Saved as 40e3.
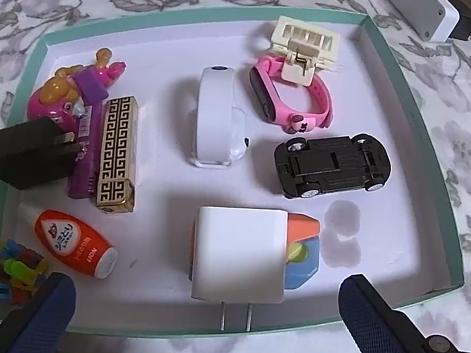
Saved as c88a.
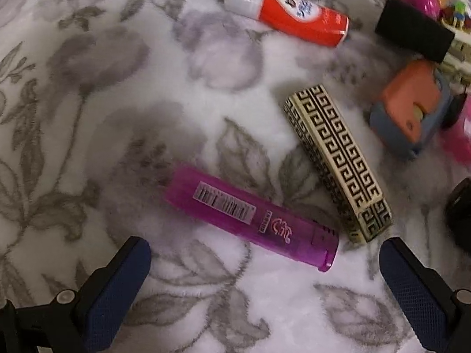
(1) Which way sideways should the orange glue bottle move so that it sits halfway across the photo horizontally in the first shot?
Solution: right
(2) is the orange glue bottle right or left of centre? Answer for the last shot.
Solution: right
